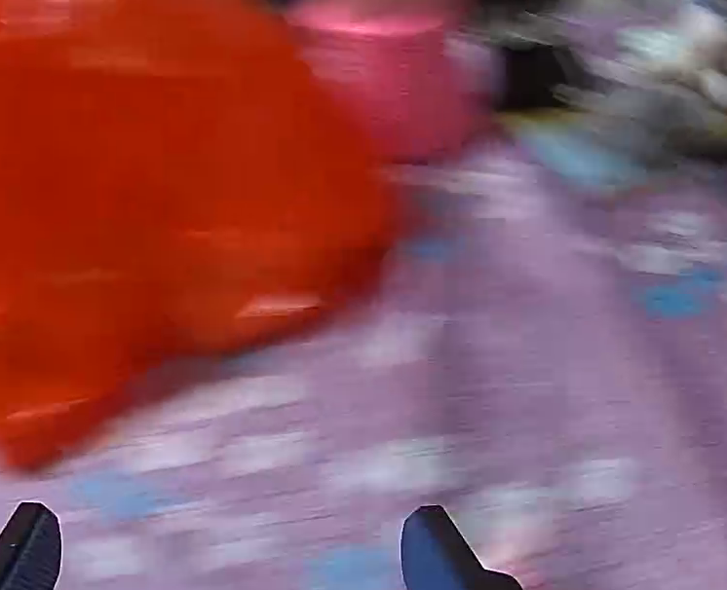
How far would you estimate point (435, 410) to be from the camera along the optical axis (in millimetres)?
213

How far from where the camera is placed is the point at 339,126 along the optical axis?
0.838 feet

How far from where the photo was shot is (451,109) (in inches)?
13.66

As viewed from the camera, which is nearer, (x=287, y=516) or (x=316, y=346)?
(x=287, y=516)

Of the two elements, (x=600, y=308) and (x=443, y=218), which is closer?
(x=600, y=308)

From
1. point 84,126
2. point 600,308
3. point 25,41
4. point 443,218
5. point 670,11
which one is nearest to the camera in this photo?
point 25,41

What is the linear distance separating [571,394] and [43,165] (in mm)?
221

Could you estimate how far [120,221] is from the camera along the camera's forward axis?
23.0 centimetres

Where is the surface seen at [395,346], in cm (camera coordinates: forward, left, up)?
(24.7, -1.3, -2.1)

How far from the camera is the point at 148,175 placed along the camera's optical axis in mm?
232

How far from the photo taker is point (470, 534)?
185 mm

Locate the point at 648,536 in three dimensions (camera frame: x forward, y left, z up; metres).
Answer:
(0.172, -0.099, -0.075)

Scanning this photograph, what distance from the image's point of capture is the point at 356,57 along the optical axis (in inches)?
12.86

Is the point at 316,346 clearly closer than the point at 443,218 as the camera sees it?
Yes

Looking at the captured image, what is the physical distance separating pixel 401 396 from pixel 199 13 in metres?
0.181

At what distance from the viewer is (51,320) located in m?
0.225

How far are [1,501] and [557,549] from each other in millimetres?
234

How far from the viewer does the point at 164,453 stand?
0.233m

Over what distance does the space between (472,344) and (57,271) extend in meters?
0.172

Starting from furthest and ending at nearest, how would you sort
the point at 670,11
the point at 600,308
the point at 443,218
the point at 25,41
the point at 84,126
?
the point at 670,11, the point at 443,218, the point at 600,308, the point at 84,126, the point at 25,41

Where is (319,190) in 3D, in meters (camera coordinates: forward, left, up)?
(0.252, 0.018, 0.044)

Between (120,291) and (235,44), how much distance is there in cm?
11.7

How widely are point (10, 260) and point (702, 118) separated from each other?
0.367 metres
